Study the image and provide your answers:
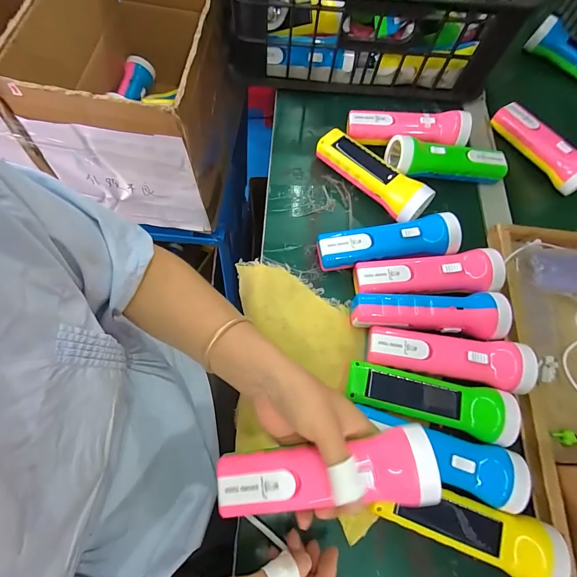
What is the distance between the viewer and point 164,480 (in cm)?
38.5

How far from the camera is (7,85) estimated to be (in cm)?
36.4

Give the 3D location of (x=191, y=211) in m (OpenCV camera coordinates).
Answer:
(-0.158, -0.126, 0.543)

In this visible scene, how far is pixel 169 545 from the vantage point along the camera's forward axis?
38.1 centimetres

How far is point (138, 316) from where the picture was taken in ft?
1.09

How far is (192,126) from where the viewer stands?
0.43 meters

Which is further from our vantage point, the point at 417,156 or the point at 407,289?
the point at 417,156

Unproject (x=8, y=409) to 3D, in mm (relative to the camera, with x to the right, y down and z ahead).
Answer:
(-154, 67, 183)

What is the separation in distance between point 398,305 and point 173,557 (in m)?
0.38

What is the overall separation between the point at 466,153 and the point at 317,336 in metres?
0.32

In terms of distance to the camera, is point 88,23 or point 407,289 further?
point 88,23

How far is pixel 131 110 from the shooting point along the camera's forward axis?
37.3cm

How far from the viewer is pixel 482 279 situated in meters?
0.37

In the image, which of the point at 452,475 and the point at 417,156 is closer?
the point at 452,475

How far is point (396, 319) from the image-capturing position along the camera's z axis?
35.4 cm

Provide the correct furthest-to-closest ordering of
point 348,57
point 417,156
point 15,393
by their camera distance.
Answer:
point 348,57, point 417,156, point 15,393

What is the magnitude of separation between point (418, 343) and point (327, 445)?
0.537 feet

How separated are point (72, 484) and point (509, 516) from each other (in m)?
0.36

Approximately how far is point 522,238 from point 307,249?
0.28 m

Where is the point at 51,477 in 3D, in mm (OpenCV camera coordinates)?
(-147, 117, 207)

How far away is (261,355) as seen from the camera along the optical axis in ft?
0.91

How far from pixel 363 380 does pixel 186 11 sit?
67.8 centimetres

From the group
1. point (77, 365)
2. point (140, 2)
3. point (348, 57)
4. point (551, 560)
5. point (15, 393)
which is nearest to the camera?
point (15, 393)
